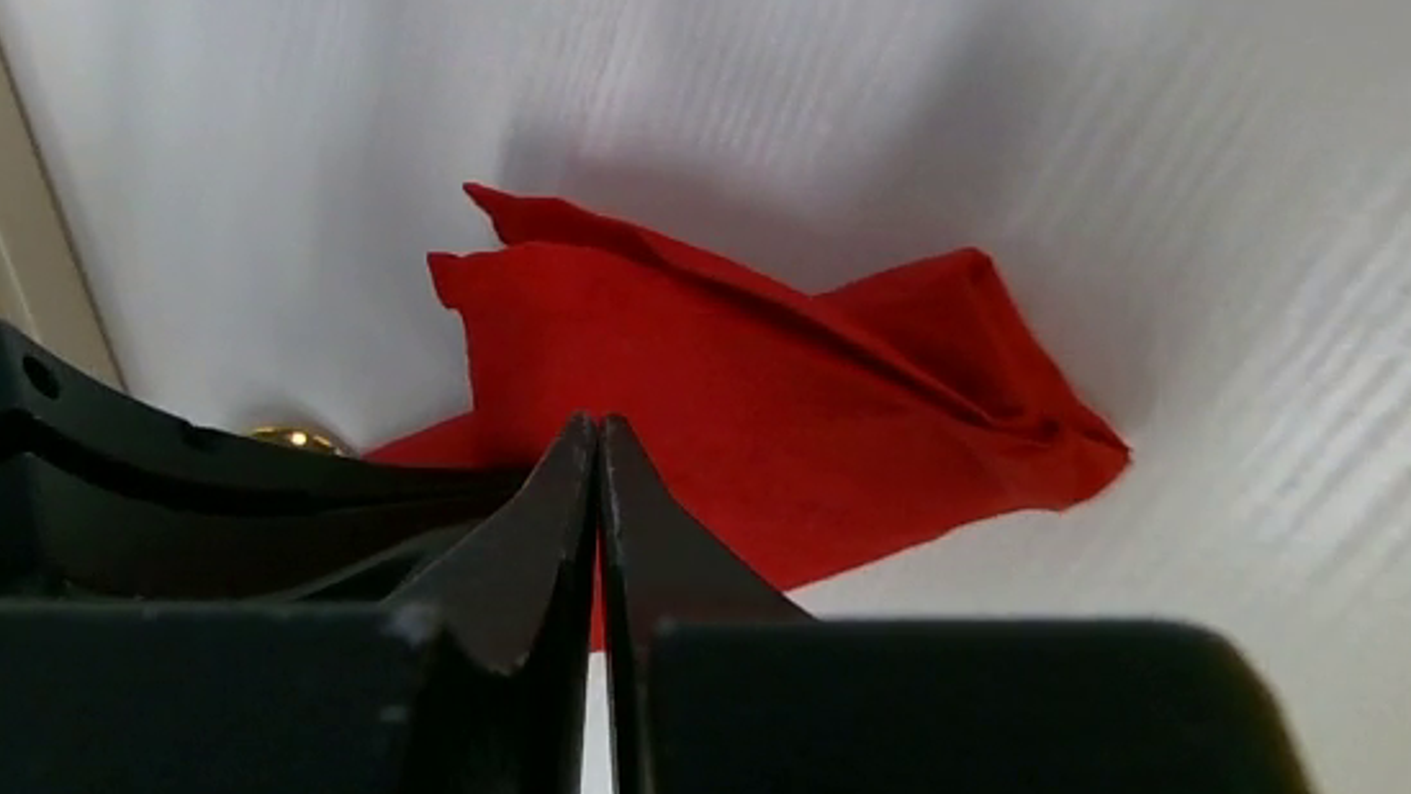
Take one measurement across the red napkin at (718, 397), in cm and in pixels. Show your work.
Real size: about 13.1 cm
Opposite edges: (468, 366), (1126, 450)
Size in pixels = sqrt((1126 - 468)^2 + (450 - 366)^2) = 663 px
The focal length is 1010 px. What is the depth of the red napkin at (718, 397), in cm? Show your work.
Depth = focal length * real size / size in pixels = 1010 * 13.1 / 663 = 20.0 cm
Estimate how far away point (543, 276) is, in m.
0.21
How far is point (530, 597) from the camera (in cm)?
8.2
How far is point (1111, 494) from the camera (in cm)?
17.9
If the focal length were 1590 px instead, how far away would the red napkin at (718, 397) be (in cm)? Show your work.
Depth = focal length * real size / size in pixels = 1590 * 13.1 / 663 = 31.4 cm
